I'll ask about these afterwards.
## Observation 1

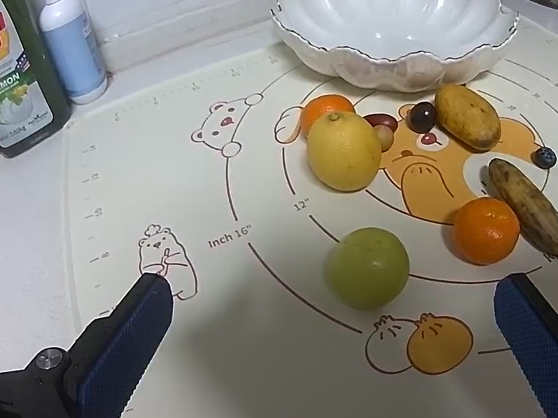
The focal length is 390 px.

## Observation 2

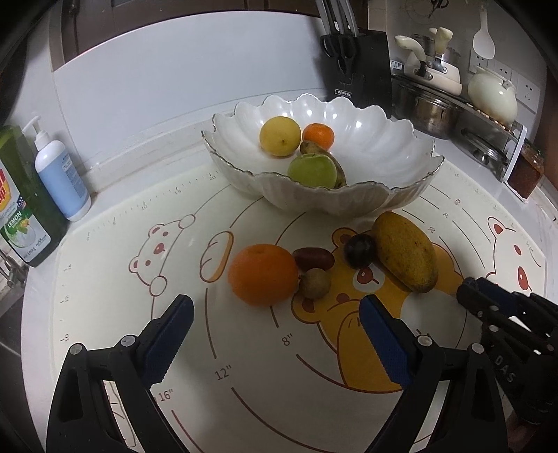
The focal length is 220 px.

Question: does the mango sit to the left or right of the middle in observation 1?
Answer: Right.

